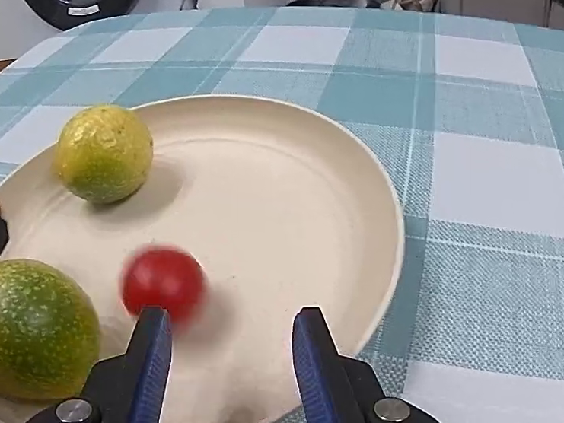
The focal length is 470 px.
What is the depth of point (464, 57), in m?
0.310
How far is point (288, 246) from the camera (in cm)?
19.6
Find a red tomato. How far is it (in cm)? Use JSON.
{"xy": [164, 275], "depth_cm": 15.3}
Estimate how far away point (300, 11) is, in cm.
42.2
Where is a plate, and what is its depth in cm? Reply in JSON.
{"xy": [286, 210], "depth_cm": 21.0}
